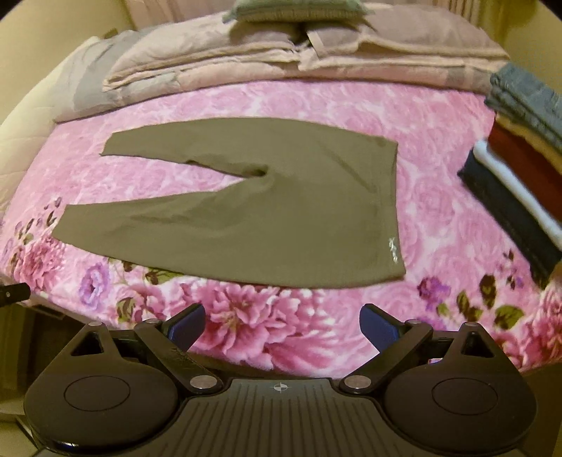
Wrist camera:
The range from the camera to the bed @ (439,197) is 441 mm.
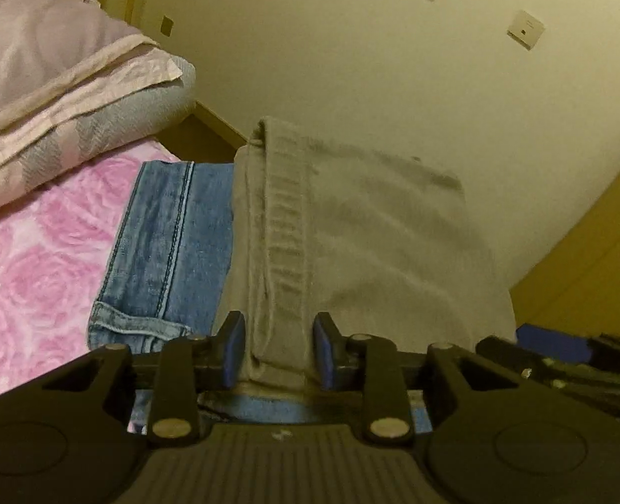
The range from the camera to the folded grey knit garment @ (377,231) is 220 mm.
